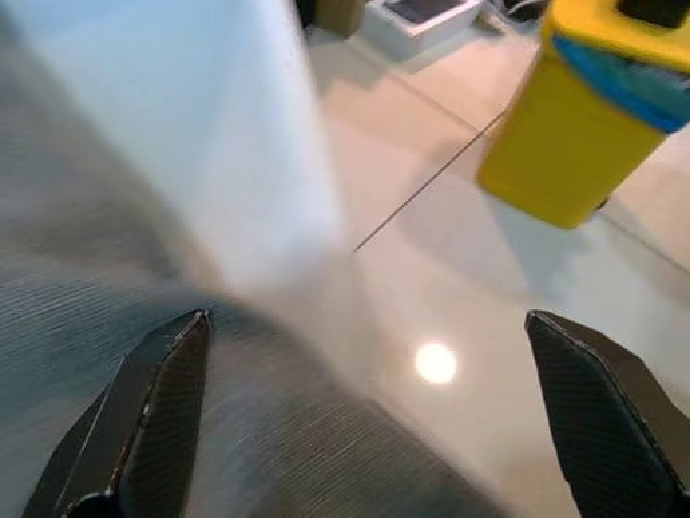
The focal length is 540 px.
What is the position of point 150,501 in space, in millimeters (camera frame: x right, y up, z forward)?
(-26, -33, 73)

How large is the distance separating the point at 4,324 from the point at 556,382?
0.335 feet

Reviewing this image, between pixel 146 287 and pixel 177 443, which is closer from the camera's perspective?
pixel 177 443

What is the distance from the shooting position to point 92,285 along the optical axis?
0.361 feet

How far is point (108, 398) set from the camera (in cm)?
8.0

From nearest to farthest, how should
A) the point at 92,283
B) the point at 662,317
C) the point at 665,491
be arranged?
1. the point at 665,491
2. the point at 92,283
3. the point at 662,317

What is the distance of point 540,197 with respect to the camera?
37.15 inches

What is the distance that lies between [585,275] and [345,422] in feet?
2.963

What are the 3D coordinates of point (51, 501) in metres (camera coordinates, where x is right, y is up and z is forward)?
(-0.036, -0.030, 0.065)

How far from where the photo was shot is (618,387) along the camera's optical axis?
8.3cm

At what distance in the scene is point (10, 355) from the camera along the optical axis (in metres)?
0.096

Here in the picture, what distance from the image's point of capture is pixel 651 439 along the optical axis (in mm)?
73

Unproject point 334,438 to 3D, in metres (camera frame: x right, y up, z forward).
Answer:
(-0.002, -0.036, 0.111)

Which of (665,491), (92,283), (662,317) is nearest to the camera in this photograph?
(665,491)

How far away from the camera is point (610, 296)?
911 mm

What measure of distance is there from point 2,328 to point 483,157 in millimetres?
993

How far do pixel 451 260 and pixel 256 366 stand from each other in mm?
798

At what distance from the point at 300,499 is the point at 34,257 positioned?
0.240 feet

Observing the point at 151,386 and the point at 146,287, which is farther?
the point at 146,287

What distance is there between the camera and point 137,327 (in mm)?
107

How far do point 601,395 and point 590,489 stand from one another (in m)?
0.014

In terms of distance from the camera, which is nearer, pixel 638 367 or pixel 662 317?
pixel 638 367

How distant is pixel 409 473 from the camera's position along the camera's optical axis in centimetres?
11.7
